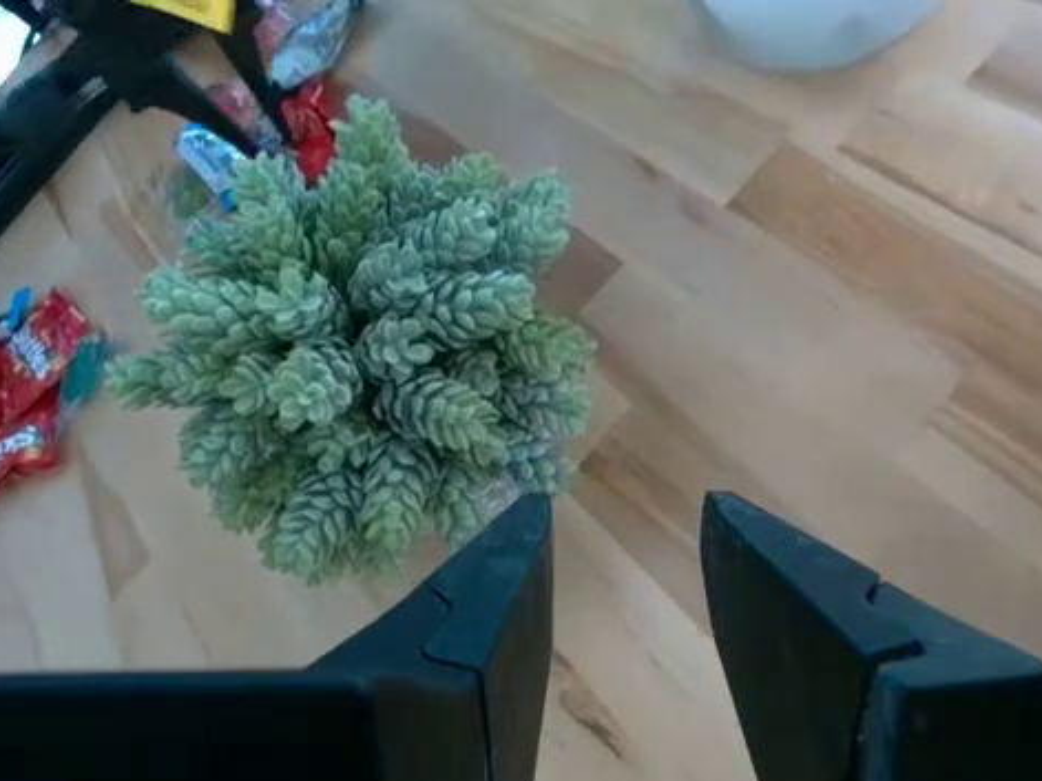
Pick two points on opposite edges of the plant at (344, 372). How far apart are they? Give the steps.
True span: about 13.7 cm
Opposite edges: (206, 487), (566, 190)
Span in pixels = sqrt((566 - 206)^2 + (487 - 190)^2) = 467 px
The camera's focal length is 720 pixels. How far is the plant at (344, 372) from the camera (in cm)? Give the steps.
Depth = focal length * true span / span in pixels = 720 * 13.7 / 467 = 21.1 cm
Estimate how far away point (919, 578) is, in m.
0.23
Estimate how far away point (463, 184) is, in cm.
23.0
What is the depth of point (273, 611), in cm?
32.9
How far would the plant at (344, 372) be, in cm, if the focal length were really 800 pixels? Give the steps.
Depth = focal length * true span / span in pixels = 800 * 13.7 / 467 = 23.5 cm
